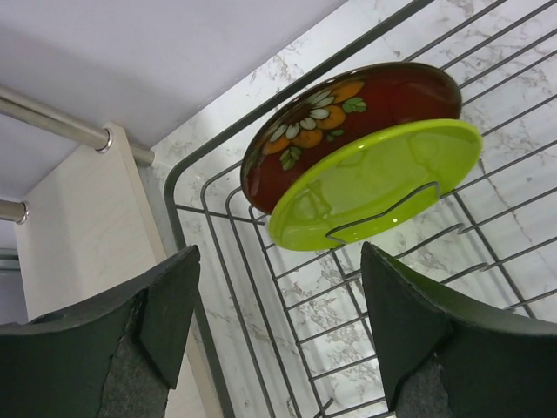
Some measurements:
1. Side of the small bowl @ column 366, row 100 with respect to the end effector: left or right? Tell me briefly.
I'd say right.
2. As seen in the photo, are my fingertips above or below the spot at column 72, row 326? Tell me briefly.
In the photo, the fingertips are above the spot at column 72, row 326.
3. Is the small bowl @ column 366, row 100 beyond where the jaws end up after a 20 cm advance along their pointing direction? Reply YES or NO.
NO
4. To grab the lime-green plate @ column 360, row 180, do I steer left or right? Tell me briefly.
For the lime-green plate, it's right.
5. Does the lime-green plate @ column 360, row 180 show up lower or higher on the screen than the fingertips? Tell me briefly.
The lime-green plate @ column 360, row 180 is higher in the photo.
